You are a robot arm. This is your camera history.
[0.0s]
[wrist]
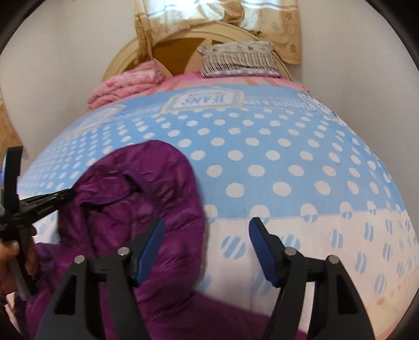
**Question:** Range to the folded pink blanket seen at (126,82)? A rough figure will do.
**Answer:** ~85 centimetres

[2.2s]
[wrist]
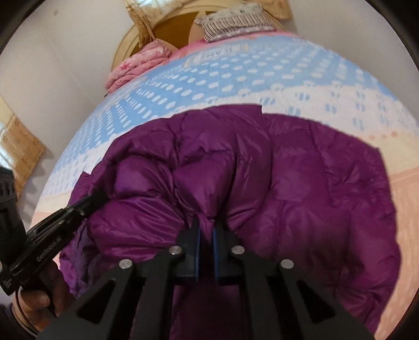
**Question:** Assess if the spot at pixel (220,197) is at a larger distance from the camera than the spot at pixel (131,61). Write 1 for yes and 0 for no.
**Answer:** 0

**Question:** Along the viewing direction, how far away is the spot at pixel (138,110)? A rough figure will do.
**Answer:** ~42 centimetres

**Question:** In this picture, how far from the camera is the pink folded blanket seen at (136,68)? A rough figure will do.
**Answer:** ~90 centimetres

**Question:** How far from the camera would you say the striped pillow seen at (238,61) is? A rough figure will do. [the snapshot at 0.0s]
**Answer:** ~88 centimetres

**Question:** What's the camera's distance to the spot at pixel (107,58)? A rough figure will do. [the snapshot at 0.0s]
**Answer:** ~105 centimetres

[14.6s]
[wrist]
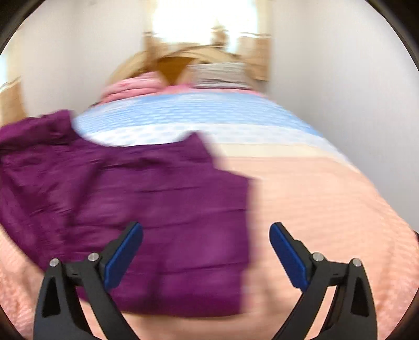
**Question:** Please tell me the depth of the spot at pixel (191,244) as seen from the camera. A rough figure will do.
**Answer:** ~17 centimetres

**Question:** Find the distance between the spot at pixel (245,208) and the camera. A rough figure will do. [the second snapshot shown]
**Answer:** ~12 centimetres

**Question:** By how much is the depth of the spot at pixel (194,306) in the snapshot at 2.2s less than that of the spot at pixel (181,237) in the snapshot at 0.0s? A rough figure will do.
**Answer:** 7 centimetres

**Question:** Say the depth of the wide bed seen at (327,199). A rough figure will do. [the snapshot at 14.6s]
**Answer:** ~24 centimetres

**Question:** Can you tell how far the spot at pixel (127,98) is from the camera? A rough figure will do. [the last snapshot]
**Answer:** ~115 centimetres

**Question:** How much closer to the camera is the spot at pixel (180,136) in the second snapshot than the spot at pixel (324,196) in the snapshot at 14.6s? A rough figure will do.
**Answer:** 8 centimetres

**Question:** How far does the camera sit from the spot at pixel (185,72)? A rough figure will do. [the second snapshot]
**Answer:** ~49 centimetres

